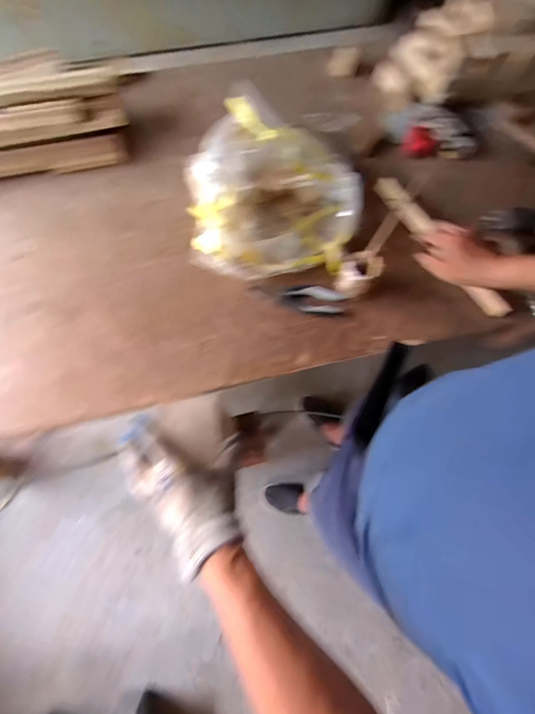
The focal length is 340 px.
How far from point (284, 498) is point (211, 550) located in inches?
37.67

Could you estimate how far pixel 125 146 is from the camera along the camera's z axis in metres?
0.759

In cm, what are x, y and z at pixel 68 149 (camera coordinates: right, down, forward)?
(-42.0, -43.7, 72.2)

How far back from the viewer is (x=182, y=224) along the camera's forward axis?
75.8 cm

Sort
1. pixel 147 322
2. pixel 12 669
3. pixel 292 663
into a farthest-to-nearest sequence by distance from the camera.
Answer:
pixel 12 669 > pixel 147 322 > pixel 292 663

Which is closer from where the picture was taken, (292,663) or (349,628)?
(292,663)

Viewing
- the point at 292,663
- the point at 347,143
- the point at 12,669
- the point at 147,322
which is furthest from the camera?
the point at 12,669

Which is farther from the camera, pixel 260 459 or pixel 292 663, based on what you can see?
pixel 260 459

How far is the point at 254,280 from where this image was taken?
70.7cm

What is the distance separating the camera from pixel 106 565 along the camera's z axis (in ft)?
3.944

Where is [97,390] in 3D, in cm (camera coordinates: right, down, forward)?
(-33.0, 6.5, 66.5)

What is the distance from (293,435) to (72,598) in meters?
0.935

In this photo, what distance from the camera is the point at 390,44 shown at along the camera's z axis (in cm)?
80.7

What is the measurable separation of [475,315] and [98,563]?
1.391 metres

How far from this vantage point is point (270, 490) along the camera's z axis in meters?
1.256

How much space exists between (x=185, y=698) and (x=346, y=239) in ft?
5.039

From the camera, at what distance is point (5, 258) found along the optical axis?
0.715 metres

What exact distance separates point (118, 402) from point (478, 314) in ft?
2.484

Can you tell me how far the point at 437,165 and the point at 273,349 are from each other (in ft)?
1.856

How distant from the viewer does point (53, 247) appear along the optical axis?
0.737m

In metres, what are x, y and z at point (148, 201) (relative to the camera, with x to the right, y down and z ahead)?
(-0.266, -0.348, 0.767)

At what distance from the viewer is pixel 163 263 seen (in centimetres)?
73.8

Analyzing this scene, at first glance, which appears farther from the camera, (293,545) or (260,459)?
(293,545)
